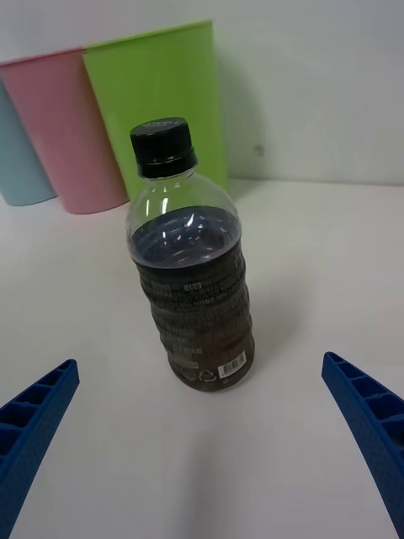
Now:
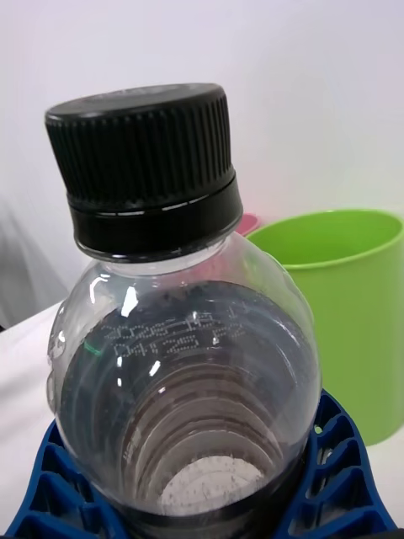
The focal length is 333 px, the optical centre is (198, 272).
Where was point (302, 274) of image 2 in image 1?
[123, 46]
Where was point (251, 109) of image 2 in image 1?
out of view
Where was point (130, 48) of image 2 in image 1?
out of view
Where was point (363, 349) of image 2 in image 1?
hidden
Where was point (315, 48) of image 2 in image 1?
out of view
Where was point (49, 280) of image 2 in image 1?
out of view
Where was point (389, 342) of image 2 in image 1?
[202, 123]
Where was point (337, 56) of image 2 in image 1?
out of view
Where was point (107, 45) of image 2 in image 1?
out of view
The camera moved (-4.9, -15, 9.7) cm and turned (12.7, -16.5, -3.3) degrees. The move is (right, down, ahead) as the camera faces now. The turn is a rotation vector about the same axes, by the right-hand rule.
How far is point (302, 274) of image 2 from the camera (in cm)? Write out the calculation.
Same point in image 1: (123, 46)
Lens distortion: small
Corrected for the turn = (123, 46) rotated by (-12.7, 16.5, 3.3) degrees = (233, 143)
Parallax in y = 143 − 274 = -131 px
Pixels from centre = 143 − 272 = -129 px
Depth = (focal length × move down − pixels from centre × move ahead) ÷ parallax = (333 × (-15) − (-129) × 9.7) ÷ (-131) = (-4995 − (-1251.3)) ÷ (-131) = -3743.7 ÷ (-131) = 28.6 cm
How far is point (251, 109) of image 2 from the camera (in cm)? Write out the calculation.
Same point in image 1: out of view, so can't triangulate
Depth ≈ 43.5 cm
